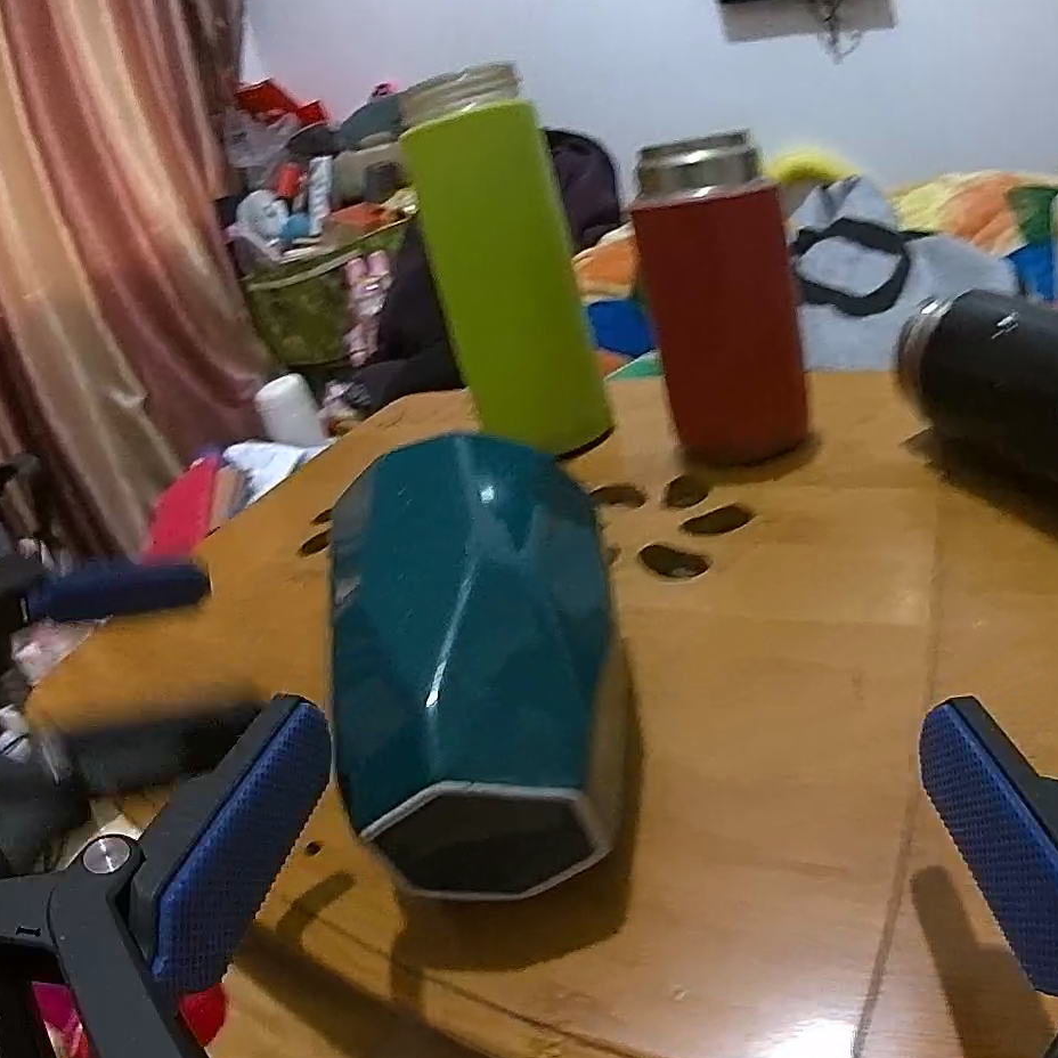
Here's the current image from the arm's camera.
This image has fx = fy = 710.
**Question:** If the robot shifts sideways to the camera's right, does it go away from or toward the red bottle @ (707,211)?
**Answer:** toward

**Question:** Is the pixel column number of the red bottle @ (707,211) higher than that of the image's centre column?
**Answer:** yes

